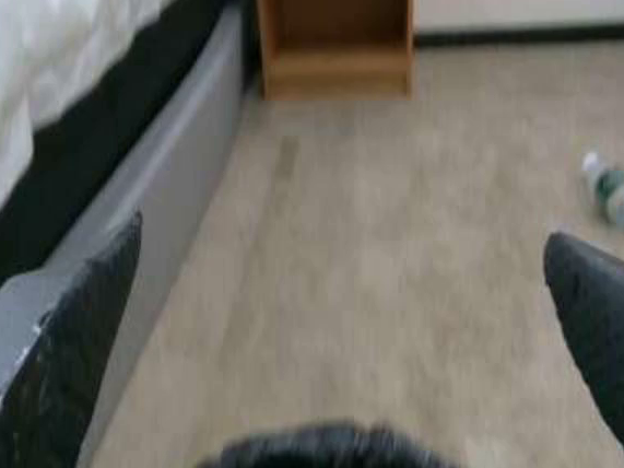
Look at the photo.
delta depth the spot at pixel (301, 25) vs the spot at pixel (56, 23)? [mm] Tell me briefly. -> Approximately 1127 mm.
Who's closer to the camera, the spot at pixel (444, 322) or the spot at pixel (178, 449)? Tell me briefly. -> The spot at pixel (178, 449), it seems.
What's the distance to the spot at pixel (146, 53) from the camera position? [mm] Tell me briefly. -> Roughly 903 mm.
